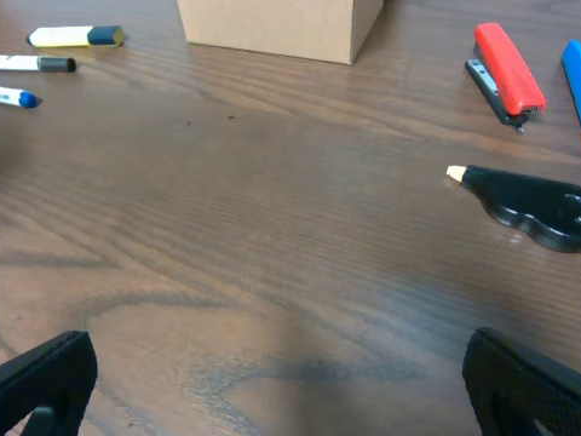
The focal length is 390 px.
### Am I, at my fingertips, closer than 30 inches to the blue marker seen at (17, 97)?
yes

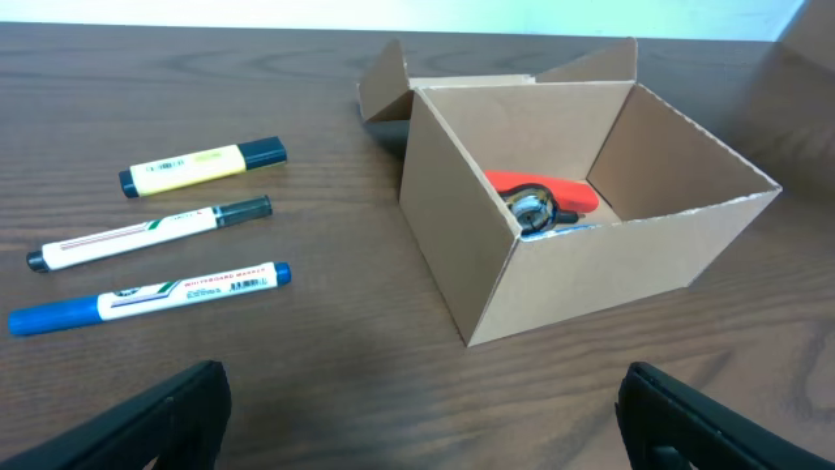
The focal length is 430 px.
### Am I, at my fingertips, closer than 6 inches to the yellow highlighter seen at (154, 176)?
no

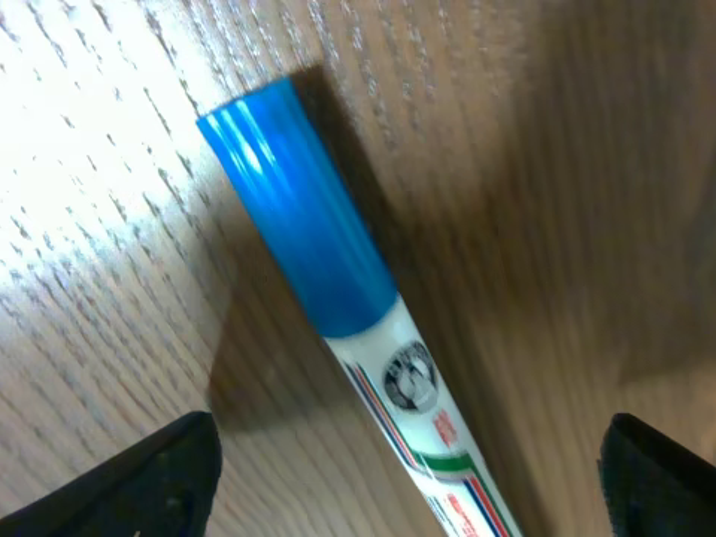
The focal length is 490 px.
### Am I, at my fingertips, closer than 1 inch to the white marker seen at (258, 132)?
no

